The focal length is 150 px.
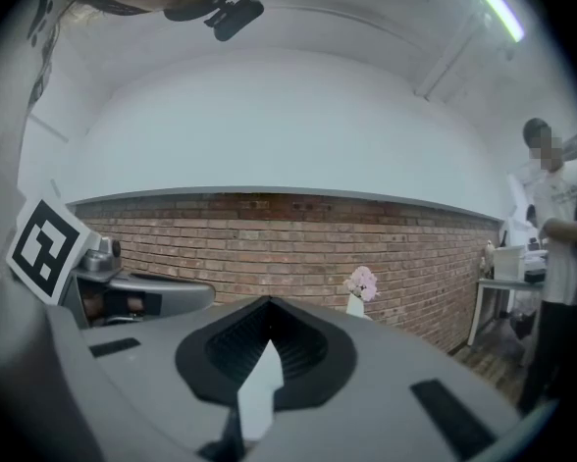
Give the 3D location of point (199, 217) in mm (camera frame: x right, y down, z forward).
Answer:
(-509, -78, 760)

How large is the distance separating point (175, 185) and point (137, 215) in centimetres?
45.9

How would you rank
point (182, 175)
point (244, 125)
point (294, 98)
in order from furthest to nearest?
point (294, 98)
point (244, 125)
point (182, 175)

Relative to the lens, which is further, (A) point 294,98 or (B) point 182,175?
(A) point 294,98

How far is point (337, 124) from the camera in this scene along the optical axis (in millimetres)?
776

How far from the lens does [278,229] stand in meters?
0.794

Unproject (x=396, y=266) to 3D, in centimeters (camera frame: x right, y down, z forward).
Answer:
(68.7, 22.3, 82.6)

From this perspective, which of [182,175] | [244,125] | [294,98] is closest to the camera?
[182,175]

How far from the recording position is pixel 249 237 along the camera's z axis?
0.773 metres

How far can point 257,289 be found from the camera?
0.737m

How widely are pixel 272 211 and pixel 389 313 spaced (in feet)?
3.127

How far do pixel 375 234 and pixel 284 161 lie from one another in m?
0.679

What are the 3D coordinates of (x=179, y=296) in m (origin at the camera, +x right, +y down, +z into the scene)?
(-0.091, 0.057, 0.100)

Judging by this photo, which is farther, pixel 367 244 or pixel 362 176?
pixel 367 244

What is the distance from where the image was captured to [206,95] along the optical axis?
71.6cm

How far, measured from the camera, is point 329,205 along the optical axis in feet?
2.757

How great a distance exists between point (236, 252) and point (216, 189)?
34.8cm

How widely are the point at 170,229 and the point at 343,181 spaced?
3.354ft

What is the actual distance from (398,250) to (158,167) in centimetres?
155.2

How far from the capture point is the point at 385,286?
79.8 centimetres

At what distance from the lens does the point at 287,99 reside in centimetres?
77.0

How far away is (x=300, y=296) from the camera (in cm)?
75.1
